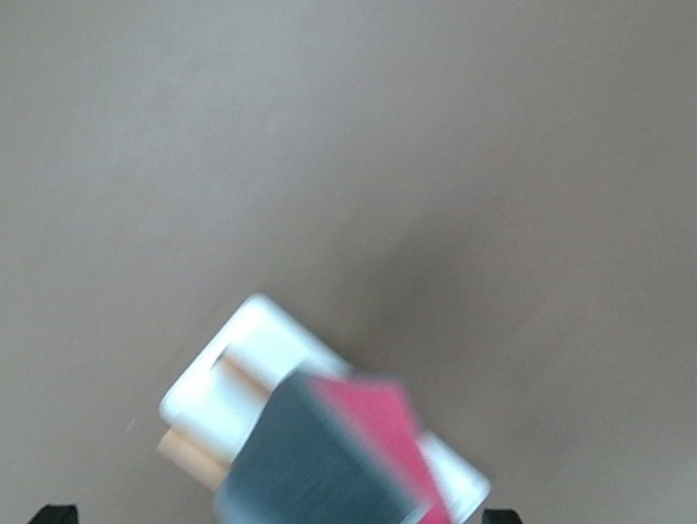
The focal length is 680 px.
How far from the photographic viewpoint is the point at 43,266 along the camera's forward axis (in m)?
0.466

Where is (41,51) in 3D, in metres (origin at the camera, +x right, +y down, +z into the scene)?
(-0.205, -0.140, 0.446)

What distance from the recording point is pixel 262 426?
0.959 feet

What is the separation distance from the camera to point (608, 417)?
1.770 ft

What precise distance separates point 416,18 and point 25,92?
27.2 cm

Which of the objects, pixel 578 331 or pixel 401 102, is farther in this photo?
pixel 578 331

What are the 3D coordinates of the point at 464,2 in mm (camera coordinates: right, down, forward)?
(81, -181, 477)

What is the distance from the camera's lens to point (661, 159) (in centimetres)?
51.4

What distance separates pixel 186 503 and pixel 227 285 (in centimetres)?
16.8

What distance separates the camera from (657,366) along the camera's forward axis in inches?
21.21

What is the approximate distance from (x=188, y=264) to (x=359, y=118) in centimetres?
15.8

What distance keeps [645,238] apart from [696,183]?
2.21 inches

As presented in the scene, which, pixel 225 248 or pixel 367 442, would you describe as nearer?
pixel 367 442

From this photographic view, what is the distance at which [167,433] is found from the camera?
19.43 inches

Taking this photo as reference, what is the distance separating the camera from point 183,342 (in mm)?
485

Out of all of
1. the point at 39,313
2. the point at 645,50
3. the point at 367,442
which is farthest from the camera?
the point at 645,50

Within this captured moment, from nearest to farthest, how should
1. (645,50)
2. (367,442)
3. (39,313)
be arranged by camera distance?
1. (367,442)
2. (39,313)
3. (645,50)

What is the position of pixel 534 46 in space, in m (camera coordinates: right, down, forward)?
(0.132, -0.153, 0.489)

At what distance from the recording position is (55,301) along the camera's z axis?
470mm

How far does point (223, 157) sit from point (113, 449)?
0.744ft

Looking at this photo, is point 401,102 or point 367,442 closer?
point 367,442

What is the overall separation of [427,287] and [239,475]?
25.8 centimetres

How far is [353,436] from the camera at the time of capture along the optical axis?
0.907 ft
